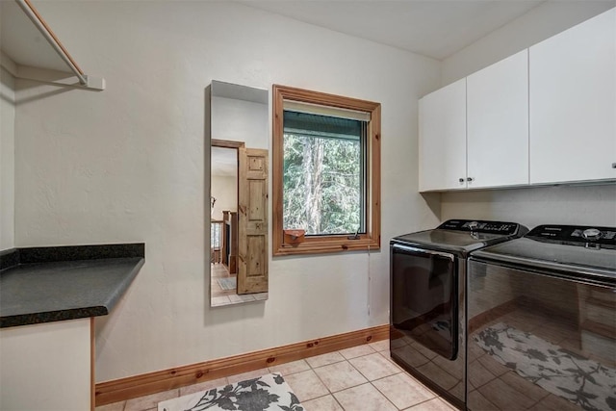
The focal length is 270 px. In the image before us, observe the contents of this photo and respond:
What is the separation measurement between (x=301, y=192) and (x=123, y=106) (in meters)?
1.36

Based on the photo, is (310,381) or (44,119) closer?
(44,119)

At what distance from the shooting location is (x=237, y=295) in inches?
76.6

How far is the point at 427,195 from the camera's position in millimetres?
2682

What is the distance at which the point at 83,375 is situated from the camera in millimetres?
891

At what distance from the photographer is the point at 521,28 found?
6.82 feet

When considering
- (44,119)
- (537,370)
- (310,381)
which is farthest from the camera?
(310,381)

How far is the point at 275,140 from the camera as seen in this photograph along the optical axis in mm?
2055

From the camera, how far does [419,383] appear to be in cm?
186

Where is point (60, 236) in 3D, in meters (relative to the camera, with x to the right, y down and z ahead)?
(-1.41, 0.18, 1.56)

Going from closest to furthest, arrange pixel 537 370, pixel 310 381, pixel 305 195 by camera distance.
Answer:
pixel 537 370, pixel 310 381, pixel 305 195

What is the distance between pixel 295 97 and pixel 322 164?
0.60 metres

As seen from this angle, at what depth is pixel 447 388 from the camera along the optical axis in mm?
1699

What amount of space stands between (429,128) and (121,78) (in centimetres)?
238

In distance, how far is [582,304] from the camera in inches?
44.8

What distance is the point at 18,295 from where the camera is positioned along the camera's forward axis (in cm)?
97

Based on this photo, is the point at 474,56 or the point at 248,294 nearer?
the point at 248,294

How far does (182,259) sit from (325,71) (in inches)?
70.8

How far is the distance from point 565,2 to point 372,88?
1.32 m

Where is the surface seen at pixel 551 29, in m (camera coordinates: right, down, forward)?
(1.69, -1.22, 1.90)

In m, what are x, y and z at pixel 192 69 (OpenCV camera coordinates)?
(-0.77, -0.91, 1.83)

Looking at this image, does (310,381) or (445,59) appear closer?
(310,381)

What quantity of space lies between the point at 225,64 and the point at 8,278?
1.67m
